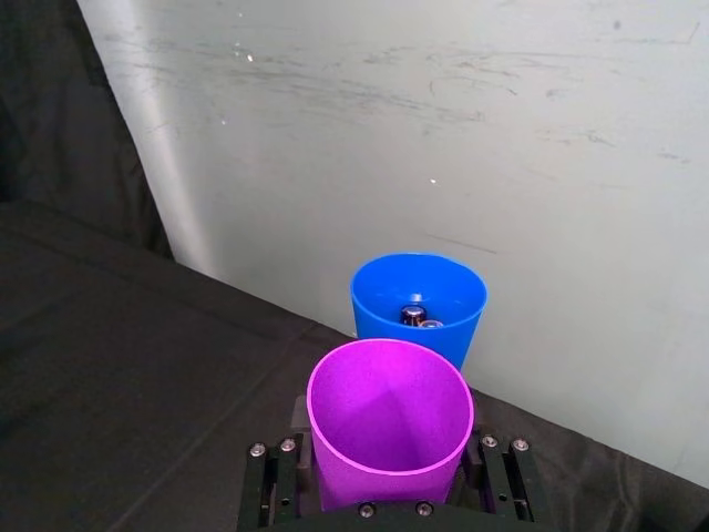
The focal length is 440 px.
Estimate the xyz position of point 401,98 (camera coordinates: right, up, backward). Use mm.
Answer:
(65, 231, -595)

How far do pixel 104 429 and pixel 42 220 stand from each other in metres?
0.435

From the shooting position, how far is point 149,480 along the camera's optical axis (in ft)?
1.031

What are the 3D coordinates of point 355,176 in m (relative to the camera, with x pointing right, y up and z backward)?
(0.002, 0.145, -0.702)

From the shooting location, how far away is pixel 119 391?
1.246 feet

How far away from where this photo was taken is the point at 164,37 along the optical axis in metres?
0.757

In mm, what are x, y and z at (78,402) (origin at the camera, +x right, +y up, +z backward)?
(-236, -117, -370)

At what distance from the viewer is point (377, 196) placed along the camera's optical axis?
69.8 centimetres

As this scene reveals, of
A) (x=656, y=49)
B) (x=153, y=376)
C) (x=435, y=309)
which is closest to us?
(x=435, y=309)

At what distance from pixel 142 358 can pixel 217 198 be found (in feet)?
1.835

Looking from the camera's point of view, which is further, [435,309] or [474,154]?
[474,154]

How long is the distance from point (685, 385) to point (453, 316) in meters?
0.566

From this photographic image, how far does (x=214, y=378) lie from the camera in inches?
15.42

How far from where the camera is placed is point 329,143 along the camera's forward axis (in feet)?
2.275

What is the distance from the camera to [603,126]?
491mm

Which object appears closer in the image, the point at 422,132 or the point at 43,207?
the point at 422,132

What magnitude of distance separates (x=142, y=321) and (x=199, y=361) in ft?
0.310

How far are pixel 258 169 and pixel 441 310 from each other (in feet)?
2.109

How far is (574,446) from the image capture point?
33.2 centimetres

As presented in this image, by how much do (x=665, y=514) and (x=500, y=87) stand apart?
0.451 meters

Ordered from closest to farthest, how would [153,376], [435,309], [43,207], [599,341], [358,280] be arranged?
[358,280] < [435,309] < [153,376] < [599,341] < [43,207]

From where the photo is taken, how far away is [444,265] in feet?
0.747

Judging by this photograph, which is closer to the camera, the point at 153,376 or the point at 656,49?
the point at 153,376
